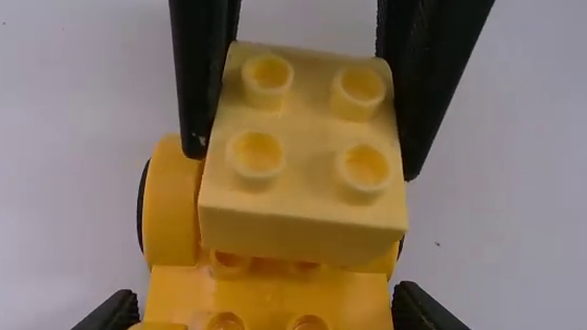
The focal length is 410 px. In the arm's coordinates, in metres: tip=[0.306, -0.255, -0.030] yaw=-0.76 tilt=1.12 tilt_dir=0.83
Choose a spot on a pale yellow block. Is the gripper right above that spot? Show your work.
Pale yellow block: at (305, 191)
Going straight down, the gripper lands at: (263, 310)
Gap right in the picture ~ 0.008 m
Gap up in the picture ~ 0.006 m
Picture right, in the arm's axes = (cos(yaw), sin(yaw)) = (cos(-0.76), sin(-0.76)) = (0.725, -0.689)
Picture up, in the arm's axes = (-sin(yaw), cos(yaw)) = (0.689, 0.725)
Move = gap right * picture right + gap up * picture up = 0.008 * (0.725, -0.689) + 0.006 * (0.689, 0.725) = (0.010, -0.001) m
Target = tip + move = (0.306, -0.255) + (0.010, -0.001) = (0.316, -0.256) m
Length of the move = sqrt(0.010**2 + (-0.001)**2) = 0.010 m
Lined up (within 0.02 m)? 0.010 < 0.02, so yes
